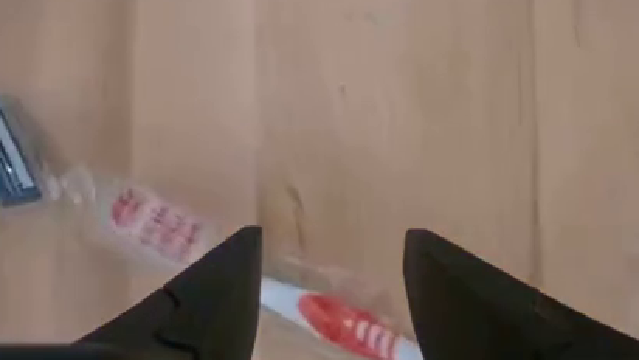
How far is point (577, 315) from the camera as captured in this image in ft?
0.232

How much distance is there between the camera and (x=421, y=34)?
163mm

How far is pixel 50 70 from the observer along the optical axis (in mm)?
160

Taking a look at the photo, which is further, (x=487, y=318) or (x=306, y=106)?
(x=306, y=106)

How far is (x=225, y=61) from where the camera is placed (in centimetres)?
16.2

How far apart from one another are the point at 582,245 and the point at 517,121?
4.5 centimetres

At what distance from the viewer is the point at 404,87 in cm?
16.3

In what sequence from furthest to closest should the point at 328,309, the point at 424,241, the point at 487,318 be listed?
the point at 328,309
the point at 424,241
the point at 487,318

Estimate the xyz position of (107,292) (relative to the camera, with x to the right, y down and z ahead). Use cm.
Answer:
(-6.9, 3.6, 16.1)

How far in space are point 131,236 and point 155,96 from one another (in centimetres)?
4.6

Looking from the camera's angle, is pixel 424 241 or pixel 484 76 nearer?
pixel 424 241

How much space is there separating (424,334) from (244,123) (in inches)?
3.63

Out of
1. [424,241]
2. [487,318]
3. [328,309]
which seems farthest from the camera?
[328,309]

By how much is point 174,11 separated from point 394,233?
10.2cm

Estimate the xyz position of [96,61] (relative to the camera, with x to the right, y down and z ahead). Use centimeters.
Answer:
(-7.3, -3.9, 16.0)

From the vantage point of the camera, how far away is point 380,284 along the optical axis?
0.164 metres

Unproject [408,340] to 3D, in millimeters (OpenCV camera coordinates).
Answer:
(28, 51, 162)

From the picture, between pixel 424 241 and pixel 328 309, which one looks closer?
pixel 424 241

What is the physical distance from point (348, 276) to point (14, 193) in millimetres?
104

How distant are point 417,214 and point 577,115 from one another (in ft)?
0.200

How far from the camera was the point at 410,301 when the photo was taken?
0.104 meters

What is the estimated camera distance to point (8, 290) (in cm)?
16.0

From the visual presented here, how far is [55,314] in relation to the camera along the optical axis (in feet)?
0.527
